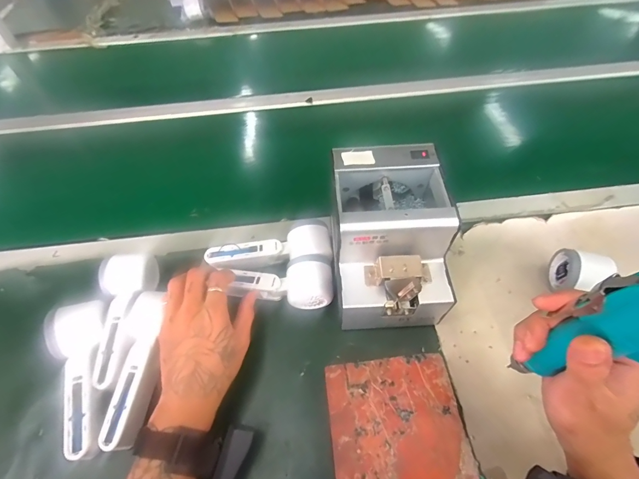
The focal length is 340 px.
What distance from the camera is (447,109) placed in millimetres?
1230

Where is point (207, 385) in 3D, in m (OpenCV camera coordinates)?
(-0.110, 0.143, 0.327)

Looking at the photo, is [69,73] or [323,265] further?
[69,73]

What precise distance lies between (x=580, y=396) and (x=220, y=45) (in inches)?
42.42

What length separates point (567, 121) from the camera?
103.2 centimetres

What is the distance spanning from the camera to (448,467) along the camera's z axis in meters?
0.310

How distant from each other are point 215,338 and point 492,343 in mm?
322

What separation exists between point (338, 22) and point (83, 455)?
3.410ft

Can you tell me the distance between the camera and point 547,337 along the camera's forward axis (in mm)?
264

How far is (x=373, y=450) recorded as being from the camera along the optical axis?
319 millimetres

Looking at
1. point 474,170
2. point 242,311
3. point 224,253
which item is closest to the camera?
point 242,311

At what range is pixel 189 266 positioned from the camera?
0.446 m

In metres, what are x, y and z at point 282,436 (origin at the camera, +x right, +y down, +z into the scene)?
(-0.040, 0.211, 0.359)

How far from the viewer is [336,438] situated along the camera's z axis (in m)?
0.327

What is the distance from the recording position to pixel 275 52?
0.998 meters

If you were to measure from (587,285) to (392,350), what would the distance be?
240 millimetres

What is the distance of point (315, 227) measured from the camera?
0.433 m

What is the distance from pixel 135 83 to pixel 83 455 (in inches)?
34.90

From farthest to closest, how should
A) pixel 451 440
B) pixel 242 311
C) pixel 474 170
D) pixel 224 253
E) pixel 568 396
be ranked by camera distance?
1. pixel 474 170
2. pixel 224 253
3. pixel 242 311
4. pixel 451 440
5. pixel 568 396

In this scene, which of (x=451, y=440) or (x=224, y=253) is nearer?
(x=451, y=440)

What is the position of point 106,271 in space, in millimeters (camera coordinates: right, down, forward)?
(-268, 40, 424)

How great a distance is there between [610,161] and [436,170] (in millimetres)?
1153

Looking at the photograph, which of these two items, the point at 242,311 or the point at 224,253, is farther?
the point at 224,253
